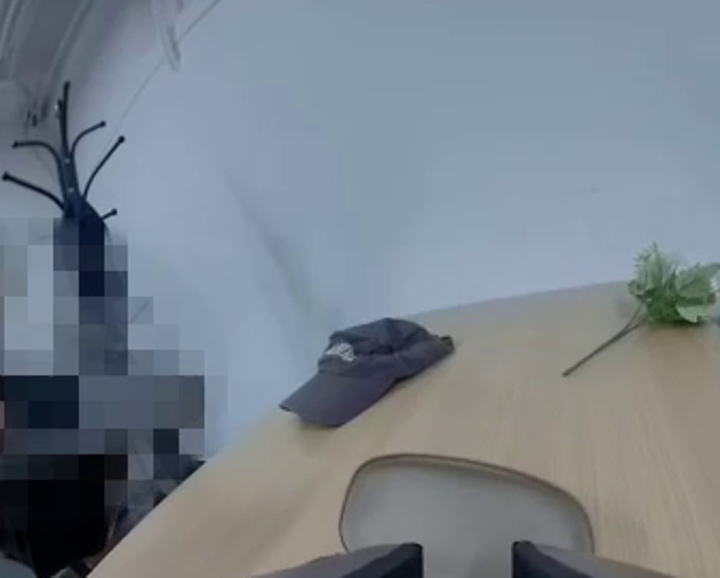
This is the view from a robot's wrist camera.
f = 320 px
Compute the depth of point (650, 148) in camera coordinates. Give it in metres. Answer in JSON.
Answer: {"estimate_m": 0.614}
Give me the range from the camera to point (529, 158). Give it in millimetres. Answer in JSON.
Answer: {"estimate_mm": 791}
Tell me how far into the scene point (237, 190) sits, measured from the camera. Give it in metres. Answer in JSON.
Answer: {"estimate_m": 1.381}
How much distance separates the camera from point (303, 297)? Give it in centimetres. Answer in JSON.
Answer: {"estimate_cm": 131.8}
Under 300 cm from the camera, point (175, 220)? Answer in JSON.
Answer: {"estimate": true}
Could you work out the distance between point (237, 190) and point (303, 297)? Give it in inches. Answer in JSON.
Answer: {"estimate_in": 20.4}
